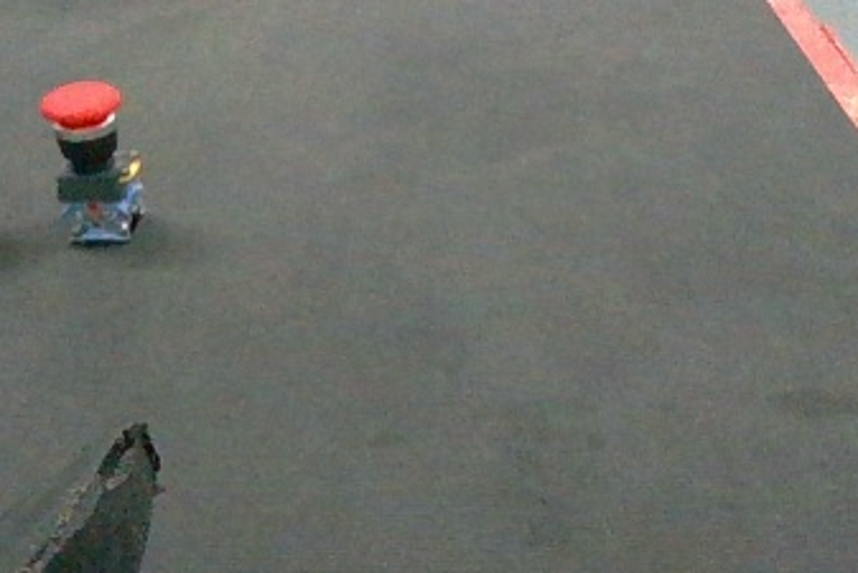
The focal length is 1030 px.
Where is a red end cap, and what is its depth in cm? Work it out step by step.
Position in the image: (82, 103)
Opposite edges: (42, 105), (118, 105)
Size in the image = 118 - 42 = 76 px
Physical size ~ 3.7 cm
Distance = focal length * physical size / size in the image = 1030 * 3.7 / 76 = 50.1 cm
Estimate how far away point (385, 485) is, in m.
0.392
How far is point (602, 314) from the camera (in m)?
0.488
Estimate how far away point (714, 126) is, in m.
0.675
